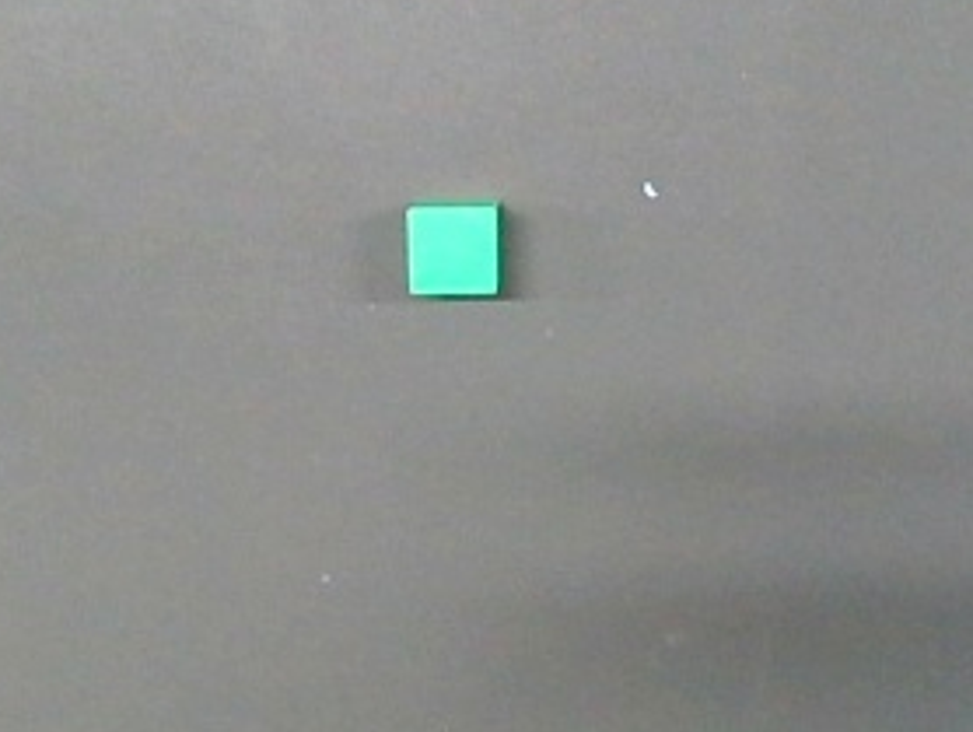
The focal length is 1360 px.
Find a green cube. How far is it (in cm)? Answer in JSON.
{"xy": [453, 236], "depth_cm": 54.8}
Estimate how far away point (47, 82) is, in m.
0.571
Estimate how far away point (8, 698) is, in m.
0.638
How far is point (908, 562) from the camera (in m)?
0.608
